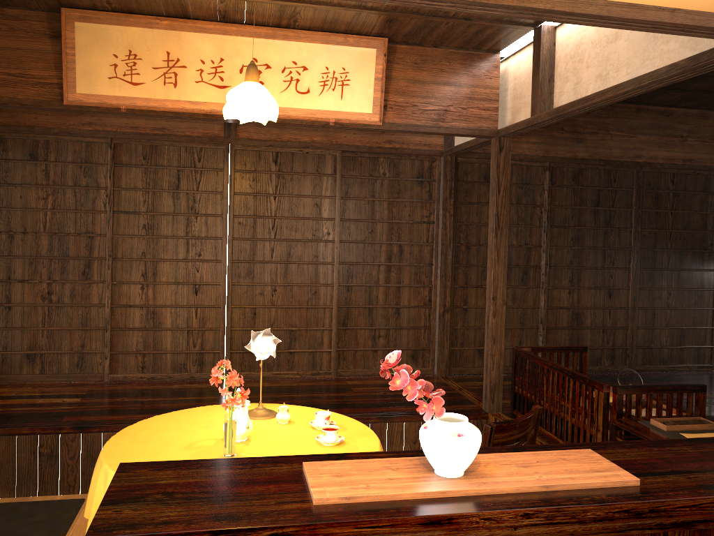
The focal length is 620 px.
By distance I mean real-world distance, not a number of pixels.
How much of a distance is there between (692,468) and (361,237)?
374 centimetres

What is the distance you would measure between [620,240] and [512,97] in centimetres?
233

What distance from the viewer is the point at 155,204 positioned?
16.8 feet

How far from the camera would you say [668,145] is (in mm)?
6040

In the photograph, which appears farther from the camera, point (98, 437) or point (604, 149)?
point (604, 149)

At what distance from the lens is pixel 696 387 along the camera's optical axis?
3.37 meters

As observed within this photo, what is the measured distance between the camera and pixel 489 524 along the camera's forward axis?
1.67 meters

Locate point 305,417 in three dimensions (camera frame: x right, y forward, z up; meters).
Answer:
(-0.29, 3.42, -0.92)

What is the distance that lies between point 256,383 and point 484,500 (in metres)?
3.66

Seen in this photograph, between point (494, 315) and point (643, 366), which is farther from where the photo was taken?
point (643, 366)

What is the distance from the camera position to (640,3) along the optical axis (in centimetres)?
214

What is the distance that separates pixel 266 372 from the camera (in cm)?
533

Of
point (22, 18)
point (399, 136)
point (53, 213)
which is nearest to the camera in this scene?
point (22, 18)

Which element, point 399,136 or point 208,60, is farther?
point 399,136

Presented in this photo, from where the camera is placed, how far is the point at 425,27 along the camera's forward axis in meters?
3.96

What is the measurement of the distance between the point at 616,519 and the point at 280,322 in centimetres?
388

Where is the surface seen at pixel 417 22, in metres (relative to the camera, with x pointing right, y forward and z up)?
(0.38, 3.87, 1.42)

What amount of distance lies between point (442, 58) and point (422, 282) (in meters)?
2.09

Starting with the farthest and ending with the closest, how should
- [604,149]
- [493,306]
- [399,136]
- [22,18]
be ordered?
[604,149] → [399,136] → [493,306] → [22,18]

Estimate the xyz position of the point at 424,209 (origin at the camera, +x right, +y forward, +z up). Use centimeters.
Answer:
(61, 563, 37)

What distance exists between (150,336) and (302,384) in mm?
1335

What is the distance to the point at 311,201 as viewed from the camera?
5383mm

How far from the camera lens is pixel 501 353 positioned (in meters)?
4.50
